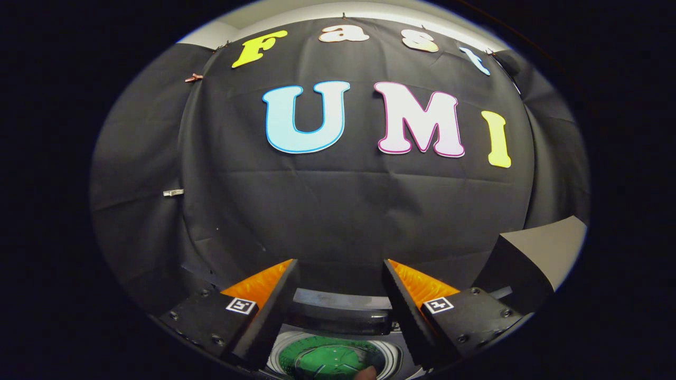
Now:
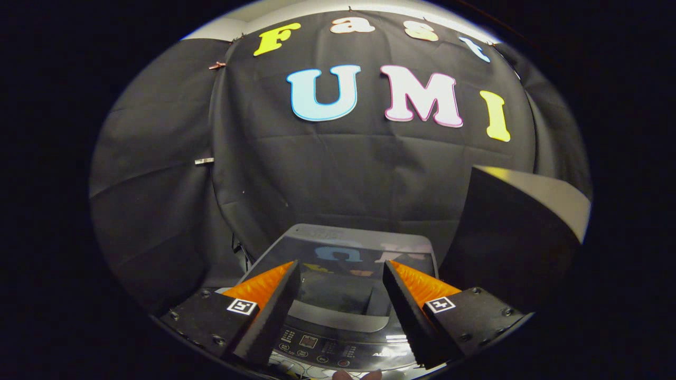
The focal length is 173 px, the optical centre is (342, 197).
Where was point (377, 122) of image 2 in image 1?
[368, 156]
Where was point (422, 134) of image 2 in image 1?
[420, 169]
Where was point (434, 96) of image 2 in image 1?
[435, 120]
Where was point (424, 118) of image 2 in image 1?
[424, 149]
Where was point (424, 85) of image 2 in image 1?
[424, 107]
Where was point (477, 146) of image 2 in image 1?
[477, 178]
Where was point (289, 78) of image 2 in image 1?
[265, 97]
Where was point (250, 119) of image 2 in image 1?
[220, 146]
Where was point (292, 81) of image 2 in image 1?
[268, 101]
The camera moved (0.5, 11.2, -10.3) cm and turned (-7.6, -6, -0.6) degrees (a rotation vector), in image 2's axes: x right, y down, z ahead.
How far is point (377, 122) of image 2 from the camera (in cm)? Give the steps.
Match in image 1: (368, 156)
Lens distortion: too large to triangulate
Estimated depth ≈ 61.6 cm
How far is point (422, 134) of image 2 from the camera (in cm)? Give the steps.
Match in image 1: (420, 169)
Lens distortion: too large to triangulate
Estimated depth ≈ 60.2 cm
